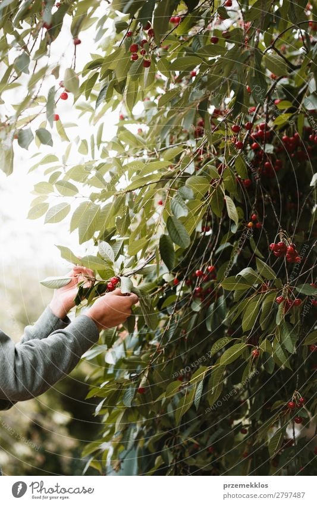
(1) camera to the point at [130, 74] distance pls
In m, please. Roughly is fine.
Solution: 1.4 meters
(2) For this image, determine the depth of the point at [76, 339]. In m, please. Roughly is fine.
Solution: 1.4 meters
(3) What's the camera's distance to the green leaf at [50, 105], in m? Roughly is fine.
Solution: 1.3 meters
